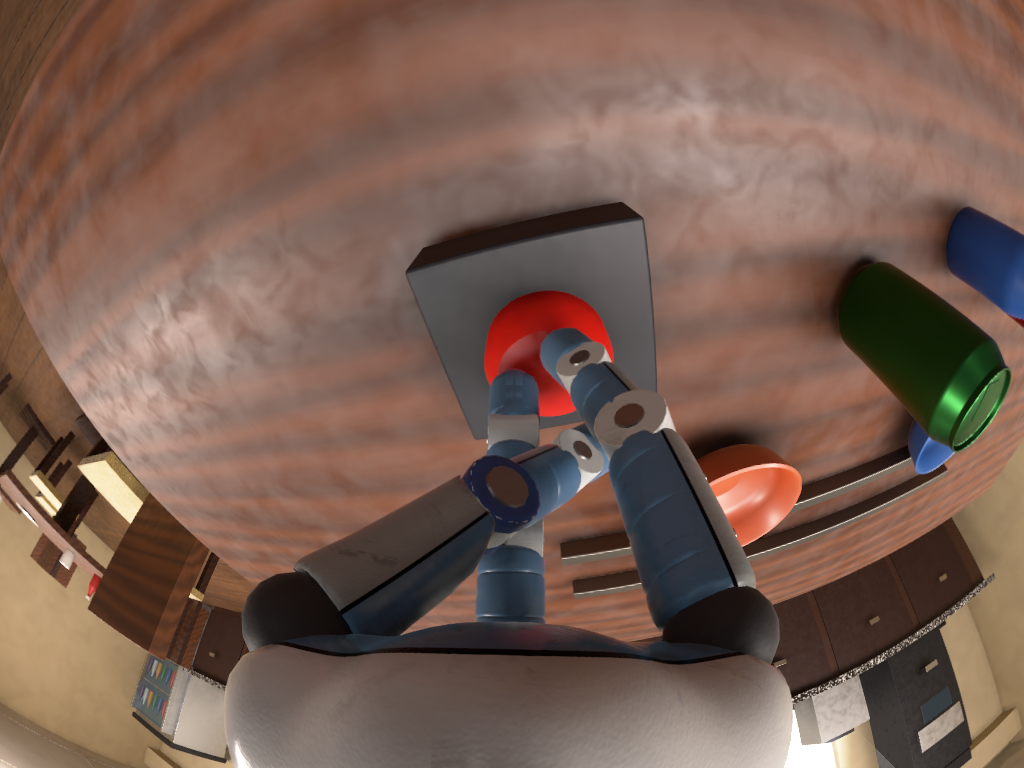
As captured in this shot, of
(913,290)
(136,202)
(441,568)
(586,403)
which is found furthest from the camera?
(136,202)

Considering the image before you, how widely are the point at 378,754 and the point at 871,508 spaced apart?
1.806ft

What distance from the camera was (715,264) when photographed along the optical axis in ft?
0.599

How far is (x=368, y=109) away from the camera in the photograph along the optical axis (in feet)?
0.459

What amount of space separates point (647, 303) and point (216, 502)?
463 mm

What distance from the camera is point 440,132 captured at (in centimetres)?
14.9

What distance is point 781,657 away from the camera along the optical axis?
184.0 cm

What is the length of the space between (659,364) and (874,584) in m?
3.680

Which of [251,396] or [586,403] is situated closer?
[586,403]

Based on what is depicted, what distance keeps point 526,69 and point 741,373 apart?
8.44 inches

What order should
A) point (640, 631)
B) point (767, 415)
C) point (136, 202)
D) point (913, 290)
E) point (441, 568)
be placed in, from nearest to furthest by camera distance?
point (441, 568) < point (913, 290) < point (136, 202) < point (767, 415) < point (640, 631)

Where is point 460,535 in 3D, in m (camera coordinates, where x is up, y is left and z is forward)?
(-0.027, 0.009, 0.066)

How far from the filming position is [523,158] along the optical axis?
0.156m

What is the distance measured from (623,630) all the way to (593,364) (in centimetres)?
59.8

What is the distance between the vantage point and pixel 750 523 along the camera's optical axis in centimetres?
27.7

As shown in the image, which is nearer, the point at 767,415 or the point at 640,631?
the point at 767,415

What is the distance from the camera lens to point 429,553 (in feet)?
0.198

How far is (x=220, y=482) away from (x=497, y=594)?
37.2 centimetres

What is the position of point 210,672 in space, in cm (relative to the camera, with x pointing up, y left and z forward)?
(-314.9, 329.0, 249.9)

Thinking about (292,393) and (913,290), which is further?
(292,393)

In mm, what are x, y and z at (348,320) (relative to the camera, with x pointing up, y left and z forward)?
(36, 93, 207)

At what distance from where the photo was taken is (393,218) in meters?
0.173

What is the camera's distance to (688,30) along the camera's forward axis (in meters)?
0.112
